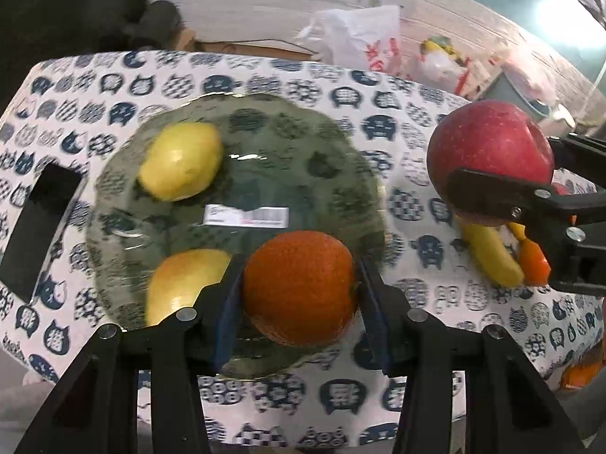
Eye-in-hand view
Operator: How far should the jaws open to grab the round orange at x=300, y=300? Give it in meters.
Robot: about 0.041 meters
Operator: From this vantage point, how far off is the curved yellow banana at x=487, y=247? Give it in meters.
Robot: about 0.238 meters
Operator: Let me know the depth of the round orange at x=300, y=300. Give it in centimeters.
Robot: about 8.6 centimeters
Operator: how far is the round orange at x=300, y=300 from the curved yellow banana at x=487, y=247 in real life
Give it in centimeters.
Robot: about 24.9 centimeters
